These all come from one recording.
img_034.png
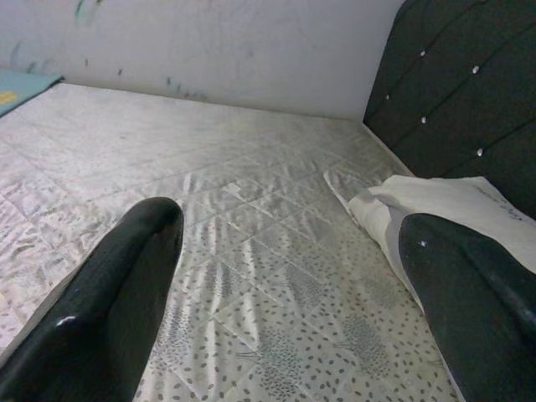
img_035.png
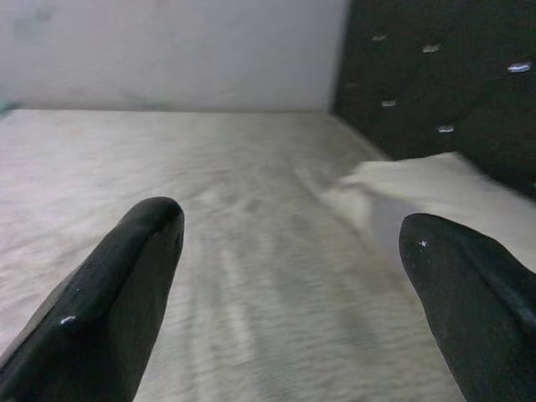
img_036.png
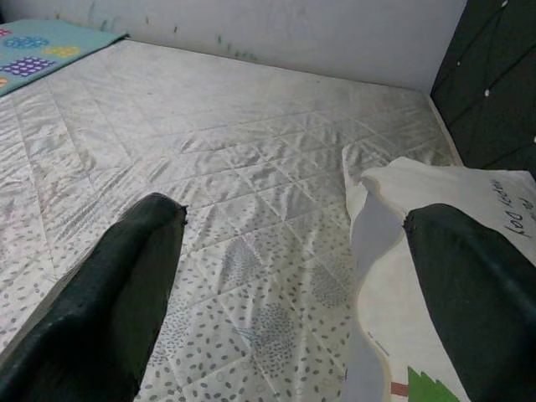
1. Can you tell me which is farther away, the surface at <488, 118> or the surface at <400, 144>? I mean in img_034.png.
The surface at <400, 144>
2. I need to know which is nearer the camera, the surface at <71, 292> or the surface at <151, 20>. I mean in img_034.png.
The surface at <71, 292>
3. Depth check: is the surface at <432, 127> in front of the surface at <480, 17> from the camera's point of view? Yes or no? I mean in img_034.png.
No
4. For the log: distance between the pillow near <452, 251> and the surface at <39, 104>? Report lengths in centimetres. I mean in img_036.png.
107.2 cm
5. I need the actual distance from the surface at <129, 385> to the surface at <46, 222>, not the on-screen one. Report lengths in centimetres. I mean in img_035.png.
73.9 cm
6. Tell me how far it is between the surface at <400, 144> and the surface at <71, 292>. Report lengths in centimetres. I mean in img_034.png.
123.0 cm
